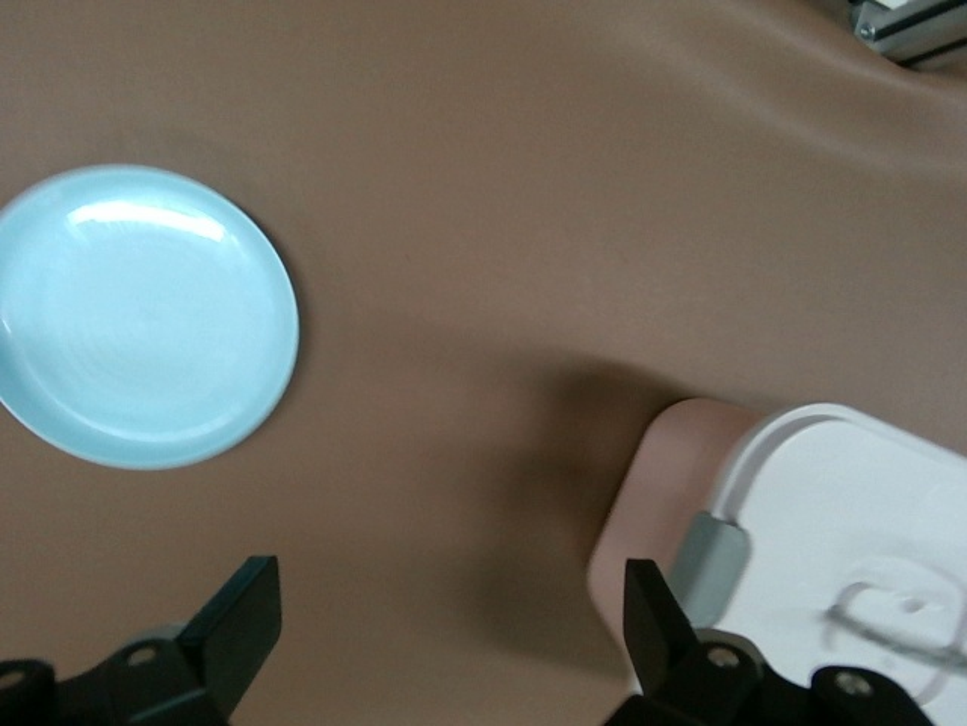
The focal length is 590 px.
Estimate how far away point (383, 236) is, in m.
0.406
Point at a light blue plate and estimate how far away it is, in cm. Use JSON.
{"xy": [148, 318], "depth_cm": 37.4}
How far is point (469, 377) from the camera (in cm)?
43.8
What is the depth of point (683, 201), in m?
0.456
